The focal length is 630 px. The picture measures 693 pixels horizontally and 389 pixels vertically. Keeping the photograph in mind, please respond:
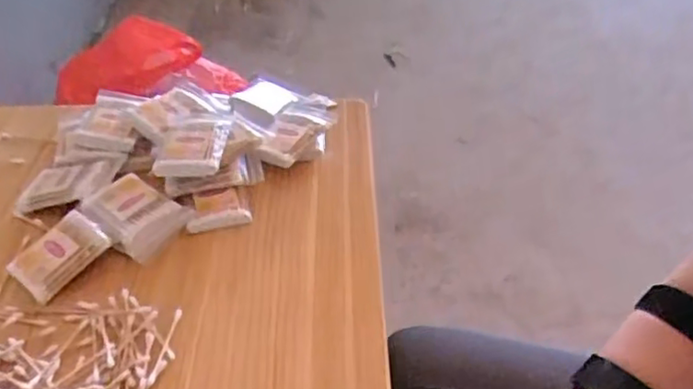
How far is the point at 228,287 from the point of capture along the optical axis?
60.2 cm

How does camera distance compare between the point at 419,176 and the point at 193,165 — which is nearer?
the point at 193,165

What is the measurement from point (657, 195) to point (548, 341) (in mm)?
856

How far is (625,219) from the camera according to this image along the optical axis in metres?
1.79

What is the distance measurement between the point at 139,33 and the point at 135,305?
1003mm

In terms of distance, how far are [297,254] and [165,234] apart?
12.9 cm

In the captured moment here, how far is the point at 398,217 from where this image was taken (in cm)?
153.5

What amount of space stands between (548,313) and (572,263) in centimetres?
43.2

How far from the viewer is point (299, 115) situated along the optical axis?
0.76 metres

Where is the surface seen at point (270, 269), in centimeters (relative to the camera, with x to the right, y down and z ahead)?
(-7.4, 7.3, 62.8)

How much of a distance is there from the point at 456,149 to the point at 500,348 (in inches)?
49.24

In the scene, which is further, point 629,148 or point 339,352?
point 629,148

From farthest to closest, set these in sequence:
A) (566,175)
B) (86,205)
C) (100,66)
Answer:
1. (566,175)
2. (100,66)
3. (86,205)

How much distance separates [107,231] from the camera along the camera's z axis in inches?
24.03

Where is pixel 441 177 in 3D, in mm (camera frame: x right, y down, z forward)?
(258, -45, 1694)

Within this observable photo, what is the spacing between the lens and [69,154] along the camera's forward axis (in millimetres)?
688

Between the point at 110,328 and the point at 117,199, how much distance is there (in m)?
0.14

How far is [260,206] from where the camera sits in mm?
669

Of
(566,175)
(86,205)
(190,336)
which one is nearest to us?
(190,336)

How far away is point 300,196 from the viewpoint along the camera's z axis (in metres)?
0.69

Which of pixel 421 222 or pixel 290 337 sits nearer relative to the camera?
pixel 290 337

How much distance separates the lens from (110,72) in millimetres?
1526

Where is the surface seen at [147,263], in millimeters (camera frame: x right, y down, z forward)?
(-184, 63, 607)
